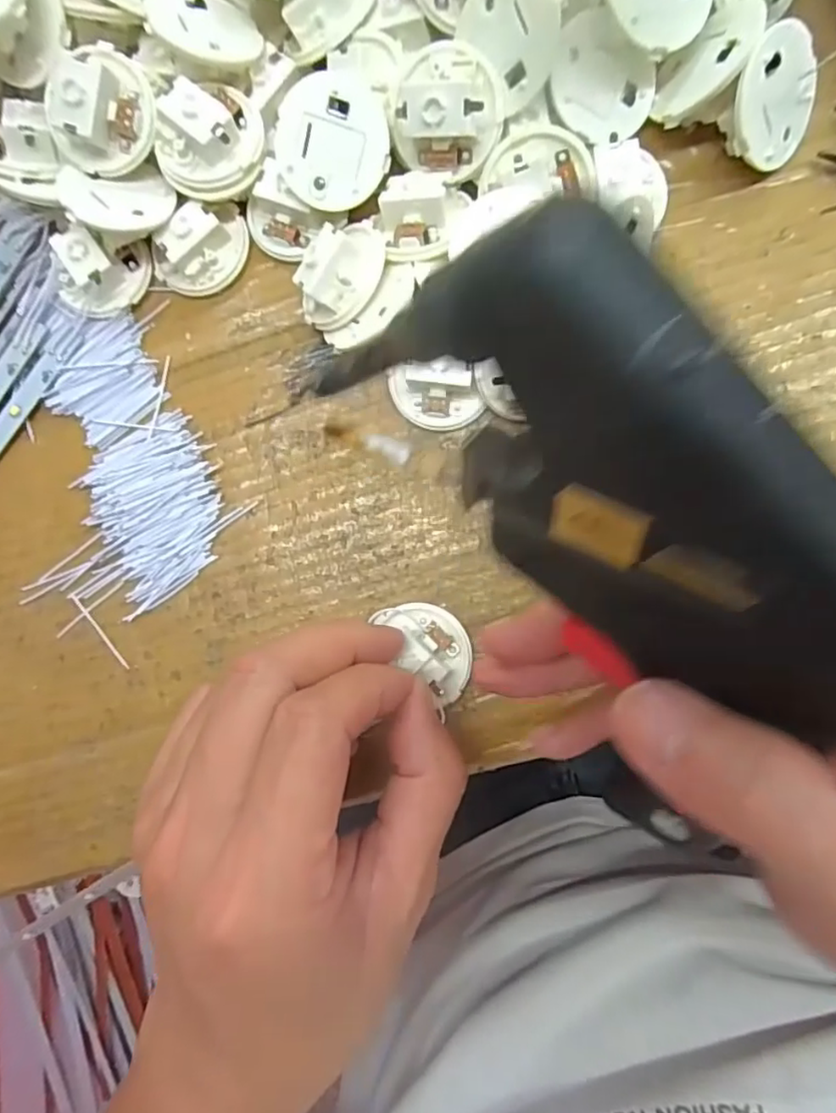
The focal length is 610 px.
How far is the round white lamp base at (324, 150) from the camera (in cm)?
21.0
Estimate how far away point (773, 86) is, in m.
0.196
